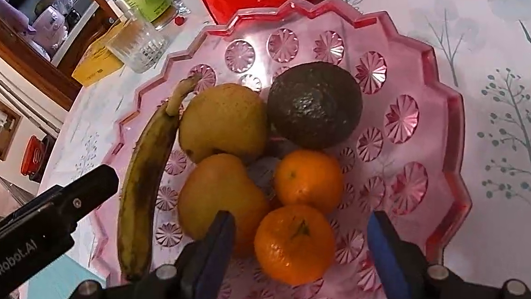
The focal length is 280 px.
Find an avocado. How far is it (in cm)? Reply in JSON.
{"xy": [314, 106], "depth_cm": 16.3}
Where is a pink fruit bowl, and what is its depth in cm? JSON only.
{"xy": [401, 158], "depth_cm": 15.2}
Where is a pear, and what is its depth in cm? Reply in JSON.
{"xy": [226, 118], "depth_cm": 18.4}
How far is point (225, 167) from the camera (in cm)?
16.3
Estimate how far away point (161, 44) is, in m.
0.401
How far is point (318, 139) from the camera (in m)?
0.171
